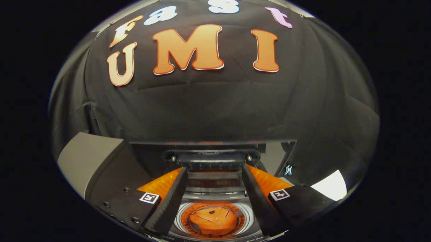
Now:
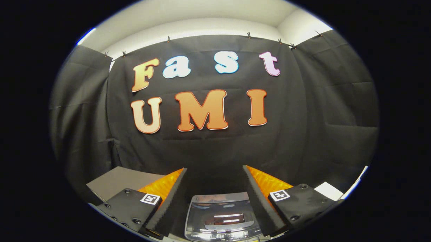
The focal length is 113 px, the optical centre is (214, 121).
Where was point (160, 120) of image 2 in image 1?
[134, 66]
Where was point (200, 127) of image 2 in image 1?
[183, 67]
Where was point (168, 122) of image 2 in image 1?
[144, 67]
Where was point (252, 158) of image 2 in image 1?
[257, 118]
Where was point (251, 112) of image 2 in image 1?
[258, 53]
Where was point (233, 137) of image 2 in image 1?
[231, 83]
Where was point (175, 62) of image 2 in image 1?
[160, 12]
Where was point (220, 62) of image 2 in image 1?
[216, 5]
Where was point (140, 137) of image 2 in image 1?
[115, 94]
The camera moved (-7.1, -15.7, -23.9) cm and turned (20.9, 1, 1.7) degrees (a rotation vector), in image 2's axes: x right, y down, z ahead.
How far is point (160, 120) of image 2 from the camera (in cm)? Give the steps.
Same point in image 1: (134, 66)
Lens distortion: too large to triangulate
Depth ≈ 78.2 cm
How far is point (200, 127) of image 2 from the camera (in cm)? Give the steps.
Same point in image 1: (183, 67)
Lens distortion: too large to triangulate
Depth ≈ 80.8 cm
